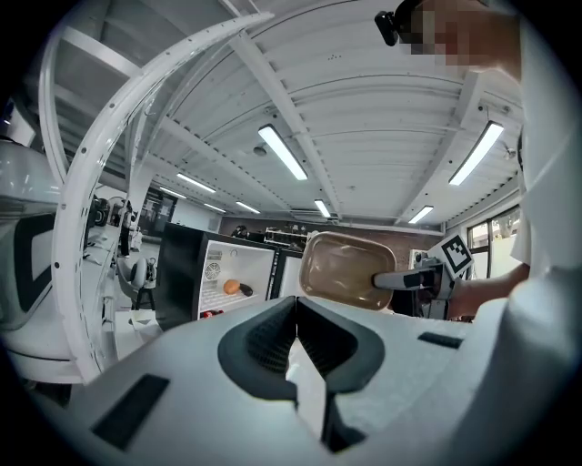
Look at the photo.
1ft: is the container at (346,268) farther than that from the camera? (Y/N) -> N.
4ft: is point (413,189) farther than that from the camera? (Y/N) -> Y.
5ft: is point (232,149) farther than that from the camera? (Y/N) -> Y.
